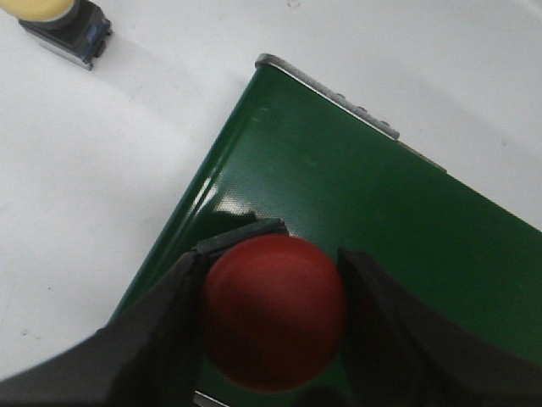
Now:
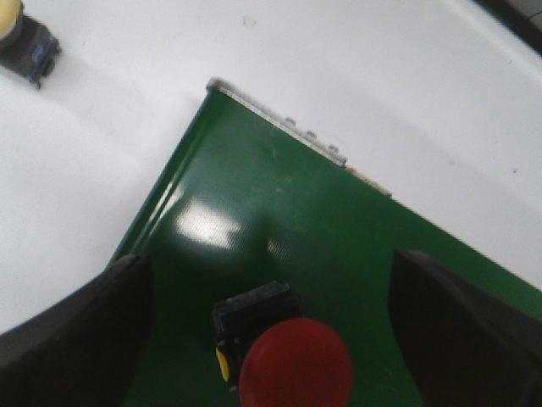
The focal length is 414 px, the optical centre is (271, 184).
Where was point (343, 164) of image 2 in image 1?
[395, 139]
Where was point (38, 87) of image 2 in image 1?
[90, 67]
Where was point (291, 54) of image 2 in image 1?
[338, 31]
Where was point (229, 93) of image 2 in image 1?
[279, 68]
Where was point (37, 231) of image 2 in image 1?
[91, 208]
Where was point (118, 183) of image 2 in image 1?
[166, 162]
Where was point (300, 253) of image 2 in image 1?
[350, 231]
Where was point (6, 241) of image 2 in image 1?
[62, 217]
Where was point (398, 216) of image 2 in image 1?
[454, 195]
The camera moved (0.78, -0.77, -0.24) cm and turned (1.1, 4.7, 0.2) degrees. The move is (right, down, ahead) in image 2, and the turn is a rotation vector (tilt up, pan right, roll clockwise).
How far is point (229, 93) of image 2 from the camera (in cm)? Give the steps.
In image 1: (279, 68)
Lens distortion: small
Corrected for the turn = (279, 68) rotated by (-1.1, -4.7, -0.2) degrees = (245, 76)
Parallax in y = 76 − 93 = -17 px
Pixels from centre = 76 − 184 = -108 px
Depth = (focal length × move down − pixels from centre × move ahead) ÷ parallax = (414 × (-0.77) − (-108) × (-0.24)) ÷ (-17) = (-318.78 − 25.92) ÷ (-17) = -344.7 ÷ (-17) = 20.3 cm
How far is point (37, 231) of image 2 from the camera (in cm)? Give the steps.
In image 1: (91, 208)
Lens distortion: small
Corrected for the turn = (91, 208) rotated by (-1.1, -4.7, -0.2) degrees = (49, 218)
Parallax in y = 218 − 231 = -13 px
Pixels from centre = 218 − 184 = 34 px
Depth = (focal length × move down − pixels from centre × move ahead) ÷ parallax = (414 × (-0.77) − 34 × (-0.24)) ÷ (-13) = (-318.78 − (-8.16)) ÷ (-13) = -310.62 ÷ (-13) = 23.9 cm
